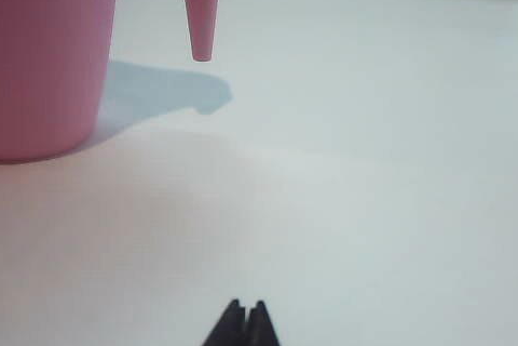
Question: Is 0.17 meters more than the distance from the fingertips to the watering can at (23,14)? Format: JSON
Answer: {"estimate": false}

